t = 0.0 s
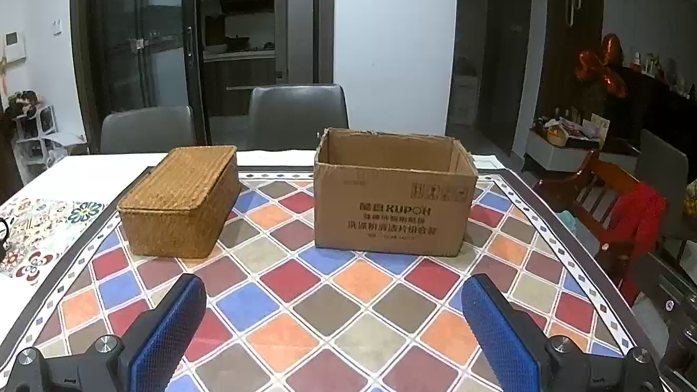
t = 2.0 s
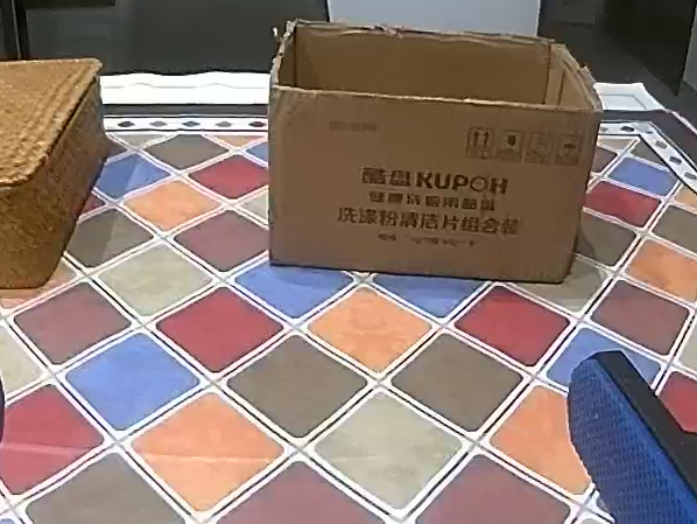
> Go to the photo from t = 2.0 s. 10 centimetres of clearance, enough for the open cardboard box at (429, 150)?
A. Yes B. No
B
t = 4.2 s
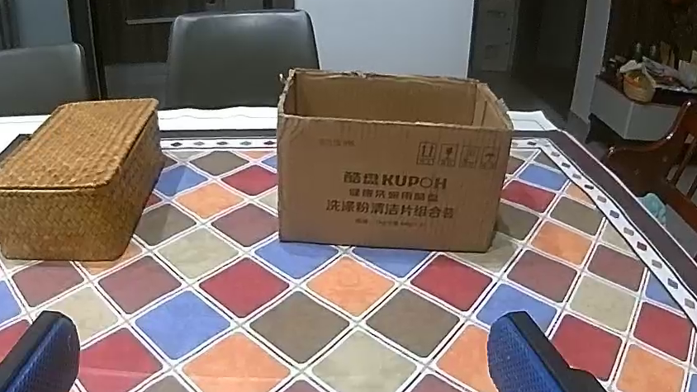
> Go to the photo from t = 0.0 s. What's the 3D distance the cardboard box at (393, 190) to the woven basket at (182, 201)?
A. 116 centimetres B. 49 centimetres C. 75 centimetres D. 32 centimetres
D
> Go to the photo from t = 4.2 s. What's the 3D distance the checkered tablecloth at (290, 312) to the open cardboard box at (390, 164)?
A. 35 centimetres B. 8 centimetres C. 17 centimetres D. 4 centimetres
C
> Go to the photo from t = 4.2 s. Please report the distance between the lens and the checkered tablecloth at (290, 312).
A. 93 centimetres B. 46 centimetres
B
